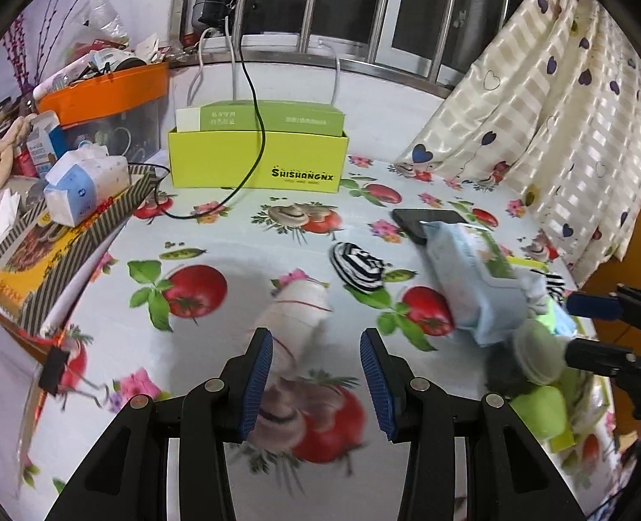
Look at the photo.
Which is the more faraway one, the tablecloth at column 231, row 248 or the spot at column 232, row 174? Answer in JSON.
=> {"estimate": "spot at column 232, row 174"}
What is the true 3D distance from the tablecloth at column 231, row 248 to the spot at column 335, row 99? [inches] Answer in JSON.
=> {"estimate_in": 15.3}
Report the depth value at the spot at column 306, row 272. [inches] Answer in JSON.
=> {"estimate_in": 10.8}
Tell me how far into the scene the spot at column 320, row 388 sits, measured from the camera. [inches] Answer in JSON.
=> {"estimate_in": 7.3}
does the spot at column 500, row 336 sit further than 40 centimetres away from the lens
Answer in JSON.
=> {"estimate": false}
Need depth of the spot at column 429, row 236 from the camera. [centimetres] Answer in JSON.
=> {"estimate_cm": 31.7}
